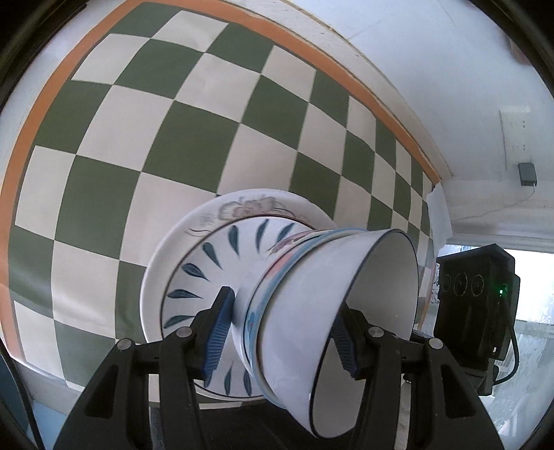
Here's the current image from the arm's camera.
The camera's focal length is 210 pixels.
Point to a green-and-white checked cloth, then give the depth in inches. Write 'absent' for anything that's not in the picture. (194, 145), 6.9 inches
